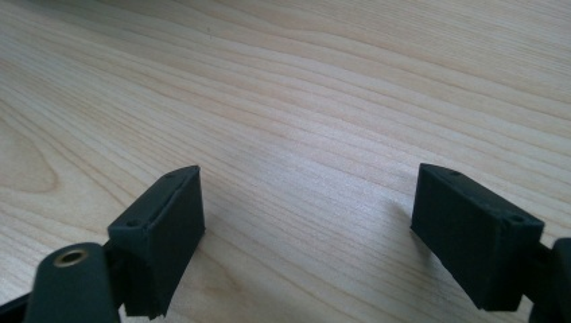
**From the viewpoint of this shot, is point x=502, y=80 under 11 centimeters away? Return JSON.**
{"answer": false}

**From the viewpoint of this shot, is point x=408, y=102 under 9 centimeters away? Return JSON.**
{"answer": false}

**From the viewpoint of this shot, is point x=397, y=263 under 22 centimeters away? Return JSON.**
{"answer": true}

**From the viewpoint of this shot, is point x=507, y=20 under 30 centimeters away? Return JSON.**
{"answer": true}

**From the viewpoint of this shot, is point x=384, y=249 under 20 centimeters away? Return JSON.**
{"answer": true}

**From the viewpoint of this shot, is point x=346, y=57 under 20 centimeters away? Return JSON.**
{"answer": true}

